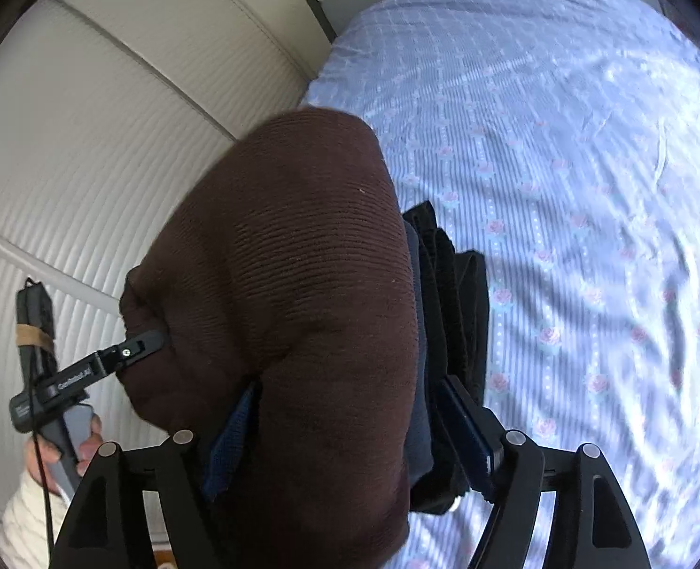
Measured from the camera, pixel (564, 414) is 188 millimetres away.
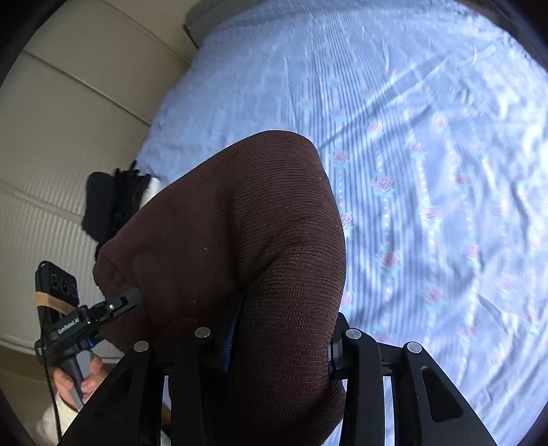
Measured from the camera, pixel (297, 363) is 68 millimetres away.
